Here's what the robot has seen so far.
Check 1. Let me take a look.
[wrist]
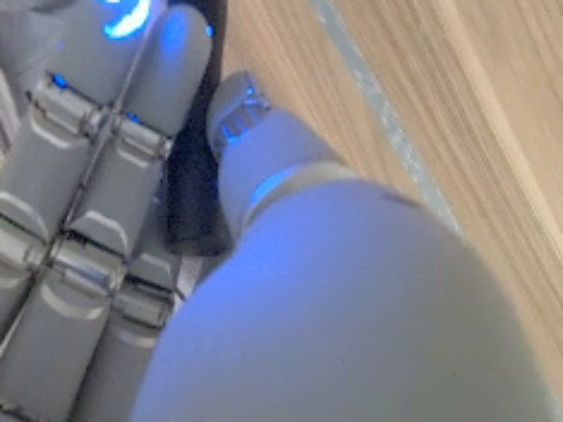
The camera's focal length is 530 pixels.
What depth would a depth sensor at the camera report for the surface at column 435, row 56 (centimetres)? 40.7 cm
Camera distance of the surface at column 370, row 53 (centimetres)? 43.8 cm
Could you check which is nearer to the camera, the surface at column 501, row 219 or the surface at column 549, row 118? the surface at column 549, row 118
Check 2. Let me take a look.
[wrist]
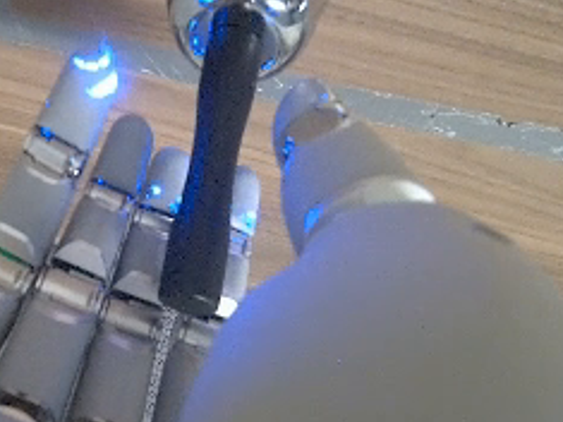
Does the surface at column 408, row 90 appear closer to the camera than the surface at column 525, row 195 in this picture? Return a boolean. true
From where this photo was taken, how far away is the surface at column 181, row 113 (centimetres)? 28.0 cm
